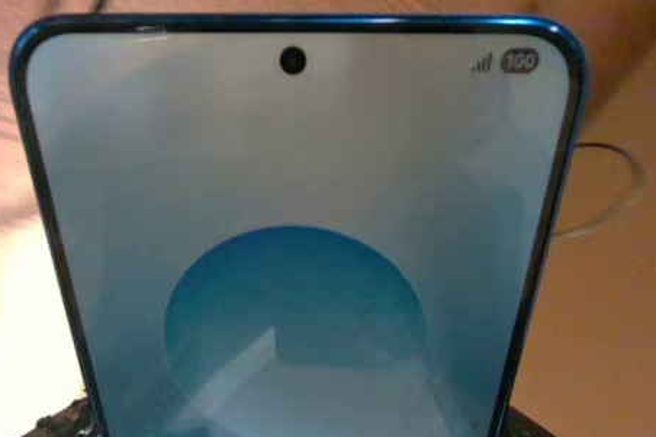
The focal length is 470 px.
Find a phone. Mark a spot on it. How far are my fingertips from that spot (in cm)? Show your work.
Where the fingertips would meet: pixel (302, 428), depth ≈ 9.5 cm
Phone: pixel (298, 166), depth ≈ 6.6 cm
Forward = object depth − fingertip depth = 6.6 − 9.5 = -2.9 cm
Right of the fingertips ≈ 0.0 cm
Down from the fingertips ≈ -4.7 cm
Distance = √(forward² + right² + down²) = √((-2.9)² + 0.0² + (-4.7)²) = 5.5 cm
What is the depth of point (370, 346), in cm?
7.8
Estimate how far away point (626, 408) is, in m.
0.729
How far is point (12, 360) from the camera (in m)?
0.351
